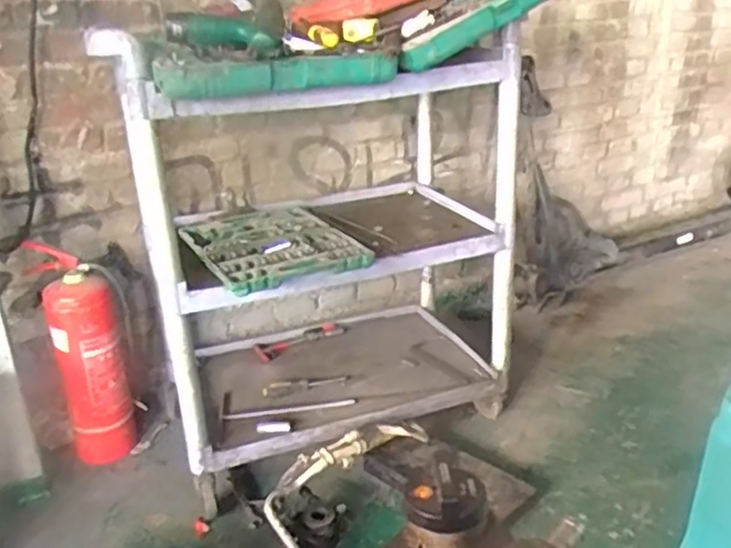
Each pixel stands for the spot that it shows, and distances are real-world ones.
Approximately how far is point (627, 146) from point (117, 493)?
181.5 centimetres

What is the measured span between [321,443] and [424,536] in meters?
0.92

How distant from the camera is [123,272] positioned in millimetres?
1519

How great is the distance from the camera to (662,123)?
227.4 centimetres

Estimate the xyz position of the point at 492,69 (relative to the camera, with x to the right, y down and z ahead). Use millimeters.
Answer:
(224, -361, 1216)

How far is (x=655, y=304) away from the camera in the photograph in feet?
6.32

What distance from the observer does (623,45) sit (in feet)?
6.88

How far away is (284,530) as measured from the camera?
1205 mm

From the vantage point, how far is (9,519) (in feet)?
4.21

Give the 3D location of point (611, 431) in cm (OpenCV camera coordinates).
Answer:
(52.3, 33.4, 146.9)

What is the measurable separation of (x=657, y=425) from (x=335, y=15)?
107.8 cm

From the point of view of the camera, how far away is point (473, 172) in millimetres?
1968

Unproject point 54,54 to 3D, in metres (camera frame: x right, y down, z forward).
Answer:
(-0.594, -0.419, 1.318)

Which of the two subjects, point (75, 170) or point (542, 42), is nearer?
point (75, 170)

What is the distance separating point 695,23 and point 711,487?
6.078ft

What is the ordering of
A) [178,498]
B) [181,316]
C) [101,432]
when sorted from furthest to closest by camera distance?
[101,432] > [178,498] > [181,316]

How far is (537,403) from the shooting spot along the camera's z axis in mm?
1515

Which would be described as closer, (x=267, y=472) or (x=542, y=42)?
(x=267, y=472)

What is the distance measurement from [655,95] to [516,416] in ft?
4.24

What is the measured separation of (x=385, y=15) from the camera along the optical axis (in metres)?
1.20

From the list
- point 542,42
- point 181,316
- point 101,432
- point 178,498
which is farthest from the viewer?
point 542,42

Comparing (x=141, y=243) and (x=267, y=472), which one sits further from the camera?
(x=141, y=243)

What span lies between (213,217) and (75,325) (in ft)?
1.15
